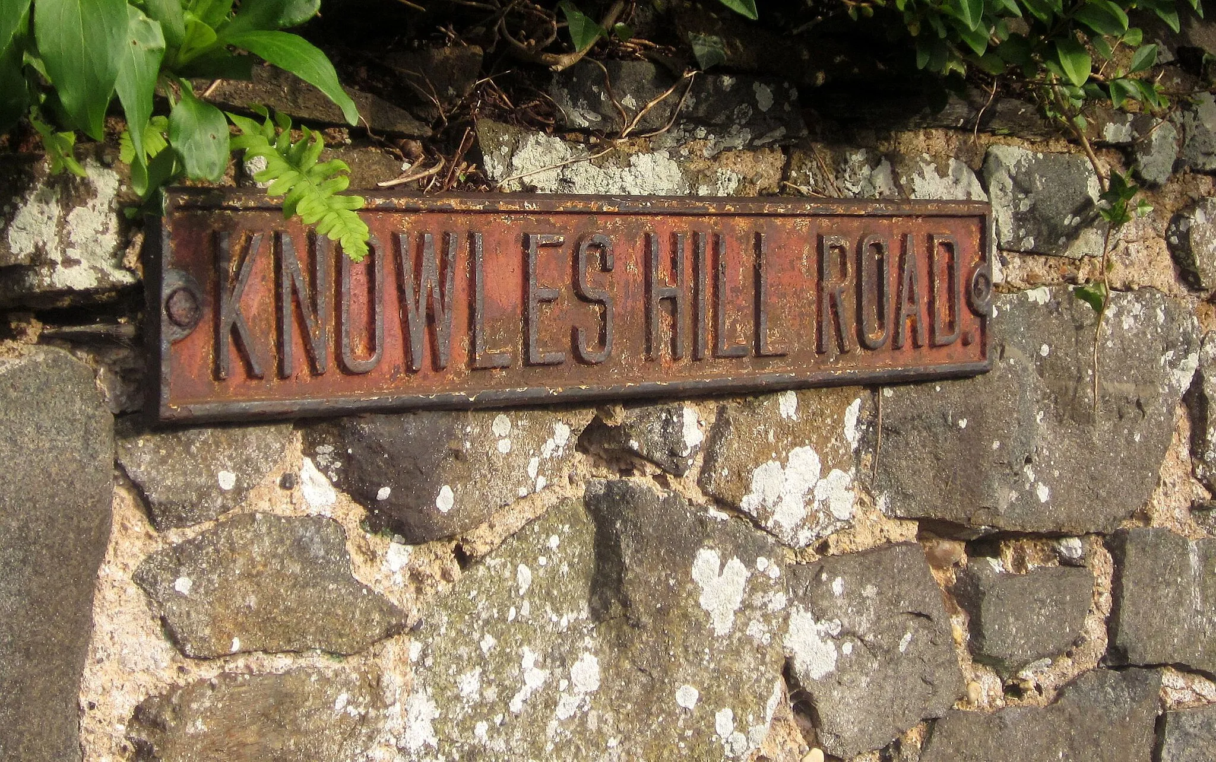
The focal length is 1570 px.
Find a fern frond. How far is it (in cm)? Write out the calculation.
Pixel: (304, 180)
Edge pixels: (236, 114), (366, 256)
Size in the image = √((366 − 236)² + (256 − 114)²) = 193 px
Real size ≈ 15.9 cm
Depth = focal length × real size / size in the image = 1570 × 15.9 / 193 = 129.3 cm
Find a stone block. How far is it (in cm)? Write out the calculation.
Pixel: (1044, 418)
Edge pixels: (880, 503), (1197, 340)
Size in the image = √((1197 − 880)² + (503 − 340)²) = 356 px
Real size ≈ 41.7 cm
Depth = focal length × real size / size in the image = 1570 × 41.7 / 356 = 183.9 cm
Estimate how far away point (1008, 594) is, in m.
1.828
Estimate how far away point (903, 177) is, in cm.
175.7
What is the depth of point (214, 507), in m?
1.400
